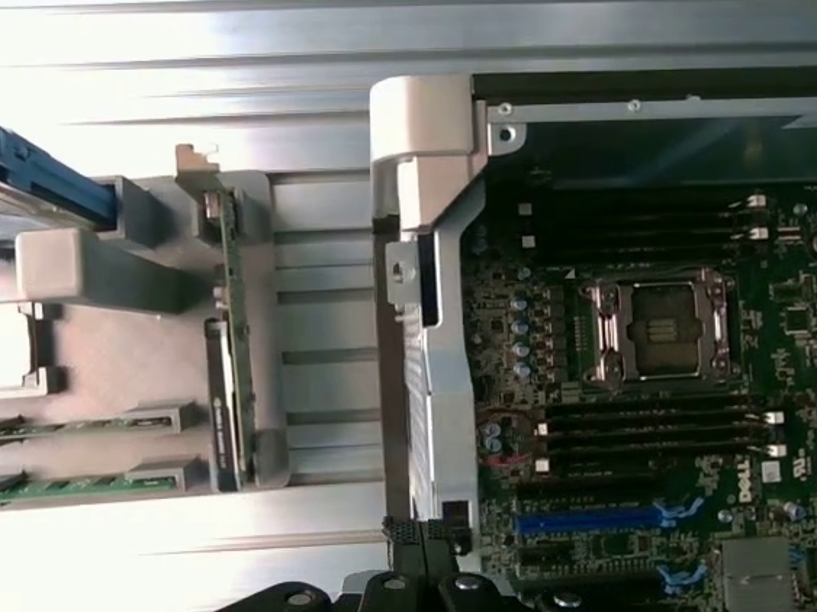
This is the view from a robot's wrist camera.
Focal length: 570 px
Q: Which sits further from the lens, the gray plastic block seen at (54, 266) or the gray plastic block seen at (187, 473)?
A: gray plastic block seen at (187, 473)
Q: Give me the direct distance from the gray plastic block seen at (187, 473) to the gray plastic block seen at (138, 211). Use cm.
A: 16.4
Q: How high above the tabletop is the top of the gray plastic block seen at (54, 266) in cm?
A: 14.6
